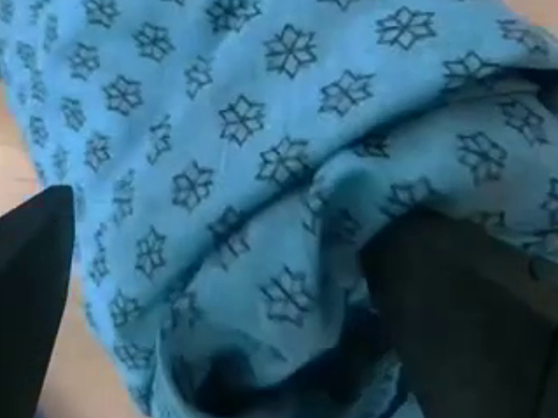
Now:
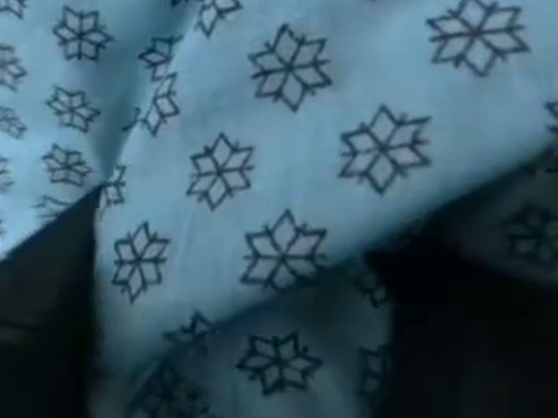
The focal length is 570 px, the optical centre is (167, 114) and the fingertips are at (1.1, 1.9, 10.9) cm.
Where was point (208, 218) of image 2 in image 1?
[237, 151]
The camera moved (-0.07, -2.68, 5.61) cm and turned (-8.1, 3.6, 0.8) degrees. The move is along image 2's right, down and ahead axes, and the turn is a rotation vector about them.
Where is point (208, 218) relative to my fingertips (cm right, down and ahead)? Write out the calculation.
Match in image 1: (237, 151)
Lens distortion: small
Without the rotation = (237, 151) rotated by (8.1, -3.6, -0.8) degrees = (201, 70)
Parallax in y = 70 - 218 = -148 px
Pixels from centre = 70 - 114 = -44 px
Depth = (focal length · move down - pixels from centre · move ahead) / parallax = (570 · (-2.68) - (-44) · 5.61) / (-148) = (-1527.6 - (-246.84)) / (-148) = -1280.76 / (-148) = 8.7 cm
Right of the camera = (x - centre x) · depth / focal length = (208 - 167) · 8.7 / 570 = 0.6 cm
Down from the camera = (y - centre y) · depth / focal length = (218 - 114) · 8.7 / 570 = 1.6 cm
From the fingertips = (right, down, depth) - fingertips = (0.6, 1.6, 8.7) - (1.1, 1.9, 10.9) = (-0.5, -0.3, -2.2) cm
Would the fingertips close on that exact spot? maybe
